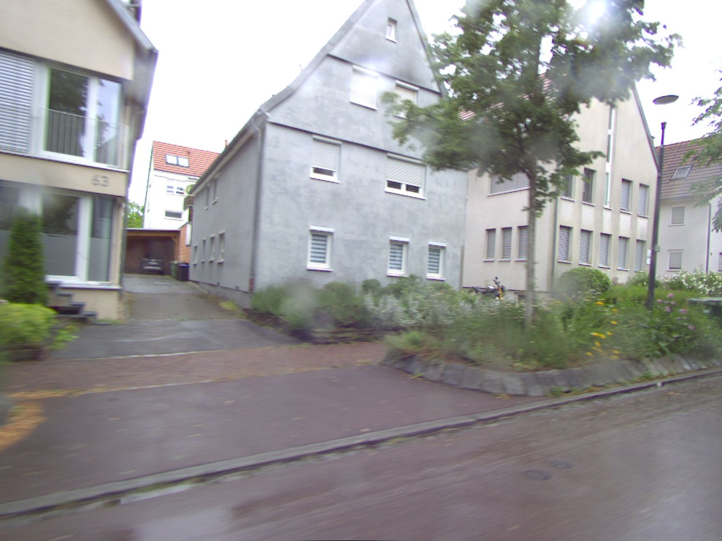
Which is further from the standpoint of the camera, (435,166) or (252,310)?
(252,310)

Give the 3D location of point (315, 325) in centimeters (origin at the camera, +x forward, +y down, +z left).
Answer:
(901, 108, 93)

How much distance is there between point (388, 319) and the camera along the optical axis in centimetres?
971

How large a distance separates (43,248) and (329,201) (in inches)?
292

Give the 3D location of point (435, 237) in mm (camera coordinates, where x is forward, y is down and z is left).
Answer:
(15870, -1121, -2627)

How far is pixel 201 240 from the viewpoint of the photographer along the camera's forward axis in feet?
71.5

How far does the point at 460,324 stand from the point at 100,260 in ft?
28.8

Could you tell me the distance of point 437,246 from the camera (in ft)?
52.9

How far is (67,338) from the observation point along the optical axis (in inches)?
300

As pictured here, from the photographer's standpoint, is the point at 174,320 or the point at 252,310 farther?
the point at 252,310

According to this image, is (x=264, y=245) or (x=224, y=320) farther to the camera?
(x=264, y=245)

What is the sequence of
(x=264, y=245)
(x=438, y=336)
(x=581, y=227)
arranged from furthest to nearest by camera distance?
(x=581, y=227), (x=264, y=245), (x=438, y=336)

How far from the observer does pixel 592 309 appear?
25.8 feet

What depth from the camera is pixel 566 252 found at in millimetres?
20549

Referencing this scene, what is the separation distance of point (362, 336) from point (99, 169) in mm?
7270

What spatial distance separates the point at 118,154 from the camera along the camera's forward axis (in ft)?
40.1

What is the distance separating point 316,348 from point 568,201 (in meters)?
16.4

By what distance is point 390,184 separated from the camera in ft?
50.2

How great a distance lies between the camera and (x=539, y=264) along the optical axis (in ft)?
65.3

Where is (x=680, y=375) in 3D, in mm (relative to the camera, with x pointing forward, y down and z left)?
(7166, 1608, -5058)

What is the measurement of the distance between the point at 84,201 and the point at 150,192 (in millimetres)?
33147

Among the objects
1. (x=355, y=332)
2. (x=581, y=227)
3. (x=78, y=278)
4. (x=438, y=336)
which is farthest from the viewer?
(x=581, y=227)

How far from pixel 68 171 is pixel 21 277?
2.67m
